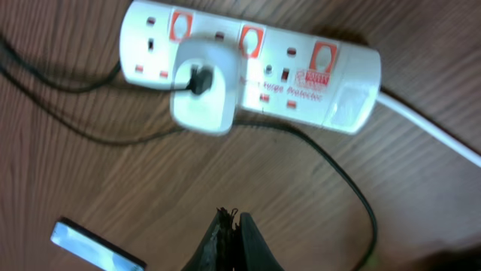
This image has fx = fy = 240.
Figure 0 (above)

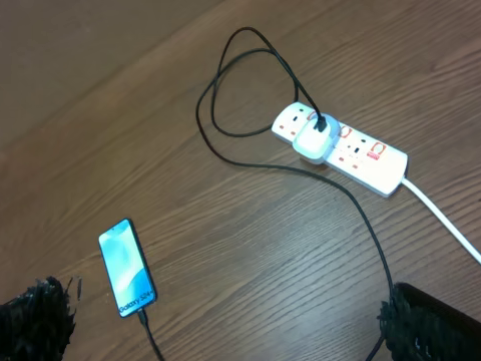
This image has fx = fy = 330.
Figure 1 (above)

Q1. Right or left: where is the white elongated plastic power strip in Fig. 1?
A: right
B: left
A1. A: right

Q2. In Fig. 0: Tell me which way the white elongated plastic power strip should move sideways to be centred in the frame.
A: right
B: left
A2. B: left

